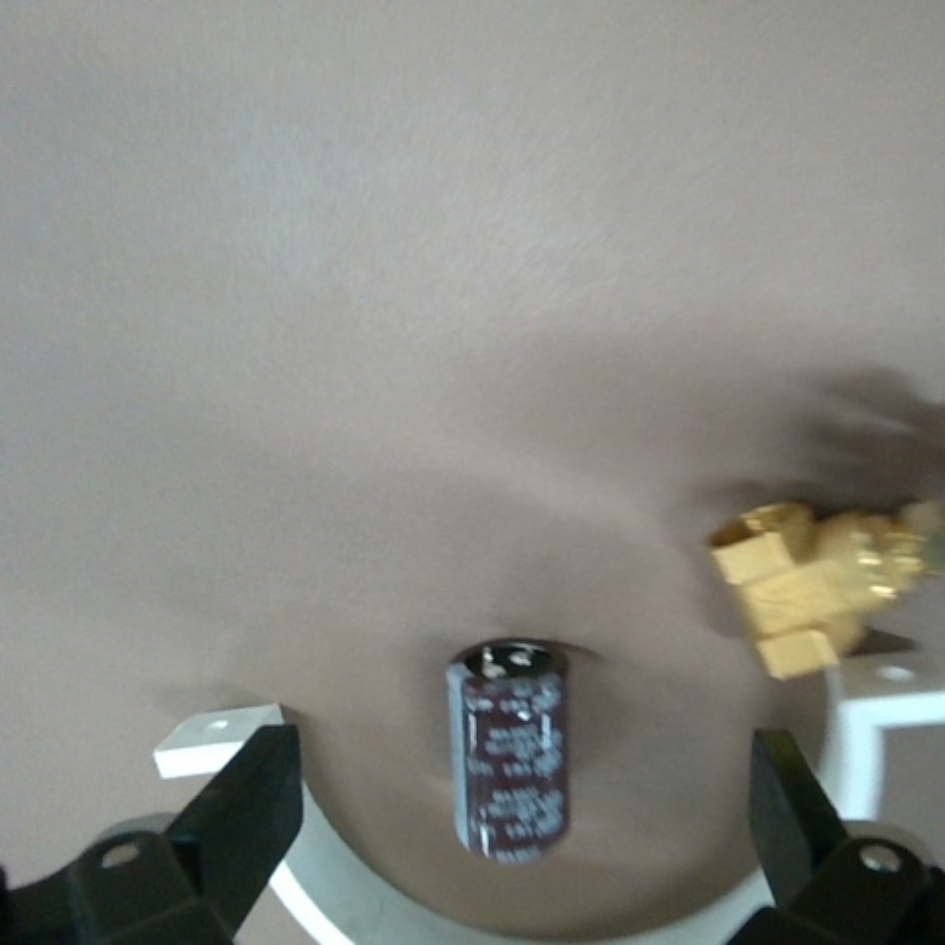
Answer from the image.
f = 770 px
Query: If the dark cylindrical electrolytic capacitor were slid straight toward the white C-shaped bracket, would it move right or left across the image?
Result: left
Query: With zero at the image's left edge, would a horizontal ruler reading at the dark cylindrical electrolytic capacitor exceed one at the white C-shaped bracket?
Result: yes
